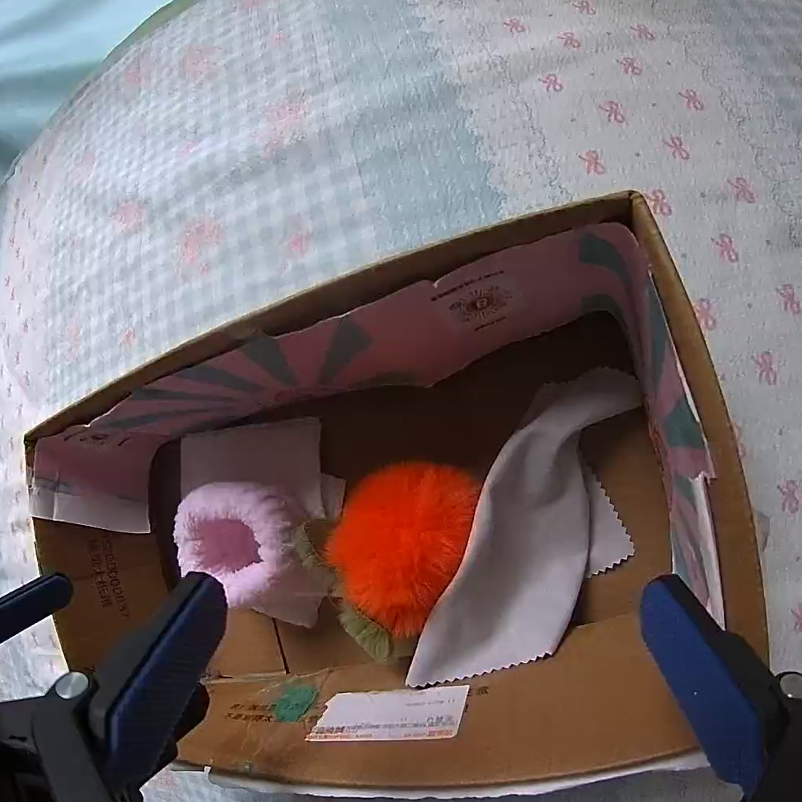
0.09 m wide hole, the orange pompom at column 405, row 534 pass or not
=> Yes
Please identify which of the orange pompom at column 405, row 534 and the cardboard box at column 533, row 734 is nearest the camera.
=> That would be the cardboard box.
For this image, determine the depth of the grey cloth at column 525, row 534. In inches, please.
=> Looks like 7.9 in.
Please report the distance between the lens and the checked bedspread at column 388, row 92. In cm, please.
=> I'd say 25.1 cm.
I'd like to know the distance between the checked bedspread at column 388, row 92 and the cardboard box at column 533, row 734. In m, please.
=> It comes to 0.340 m.
